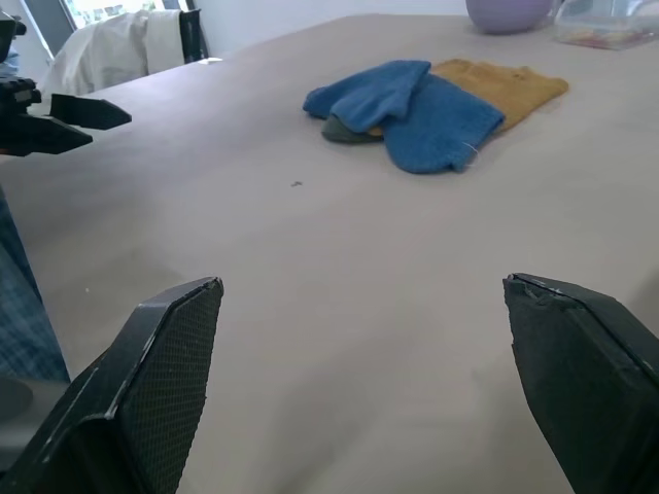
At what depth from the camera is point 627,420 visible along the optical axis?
0.192ft

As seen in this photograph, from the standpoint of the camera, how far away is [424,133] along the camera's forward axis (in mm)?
312

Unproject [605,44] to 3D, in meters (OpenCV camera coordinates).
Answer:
(0.313, -0.224, 0.446)

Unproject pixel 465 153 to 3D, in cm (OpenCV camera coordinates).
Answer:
(10.1, -6.6, 28.8)

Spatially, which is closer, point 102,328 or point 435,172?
point 102,328

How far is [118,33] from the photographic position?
3.385ft

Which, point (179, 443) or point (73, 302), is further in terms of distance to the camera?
point (73, 302)

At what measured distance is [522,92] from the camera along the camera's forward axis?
353 mm

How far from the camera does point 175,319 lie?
7.3 centimetres

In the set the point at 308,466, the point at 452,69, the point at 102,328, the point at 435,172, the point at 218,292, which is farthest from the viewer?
the point at 452,69

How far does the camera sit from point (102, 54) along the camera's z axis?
103.5cm

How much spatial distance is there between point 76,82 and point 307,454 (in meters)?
1.22

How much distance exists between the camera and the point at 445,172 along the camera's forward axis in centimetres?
28.4

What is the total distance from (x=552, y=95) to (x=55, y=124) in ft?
1.40

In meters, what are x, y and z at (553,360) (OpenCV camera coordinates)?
(0.044, 0.022, 0.077)

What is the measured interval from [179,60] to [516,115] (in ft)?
3.21

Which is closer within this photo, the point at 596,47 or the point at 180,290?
the point at 180,290

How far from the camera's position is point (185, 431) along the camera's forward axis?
75mm

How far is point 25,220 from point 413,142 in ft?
1.06

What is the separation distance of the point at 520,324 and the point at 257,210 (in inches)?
8.57

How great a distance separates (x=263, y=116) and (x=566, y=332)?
1.381ft

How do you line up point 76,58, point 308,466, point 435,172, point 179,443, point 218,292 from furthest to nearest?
point 76,58, point 435,172, point 308,466, point 218,292, point 179,443

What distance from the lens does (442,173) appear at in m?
0.28
